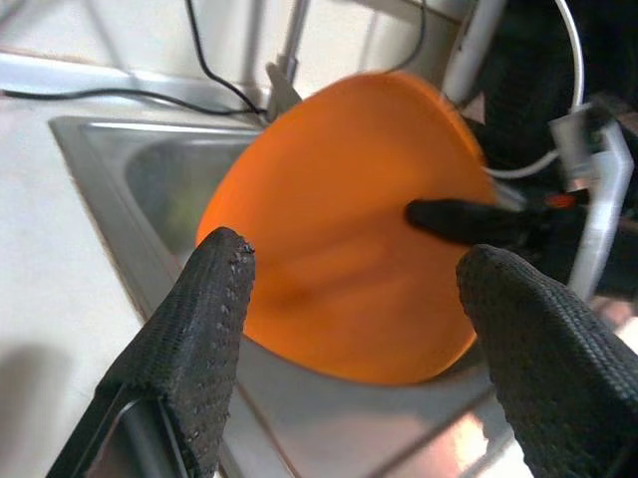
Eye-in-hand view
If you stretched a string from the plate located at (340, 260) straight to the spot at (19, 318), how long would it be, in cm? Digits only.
17.4
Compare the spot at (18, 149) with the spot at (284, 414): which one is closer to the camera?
spot at (284, 414)
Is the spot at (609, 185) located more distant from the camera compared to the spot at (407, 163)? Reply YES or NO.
NO
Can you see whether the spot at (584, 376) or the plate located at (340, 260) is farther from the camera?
plate located at (340, 260)
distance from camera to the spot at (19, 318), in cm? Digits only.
17.0
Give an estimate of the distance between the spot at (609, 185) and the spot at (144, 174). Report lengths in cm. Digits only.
35.0
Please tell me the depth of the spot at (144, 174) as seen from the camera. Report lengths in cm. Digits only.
36.2
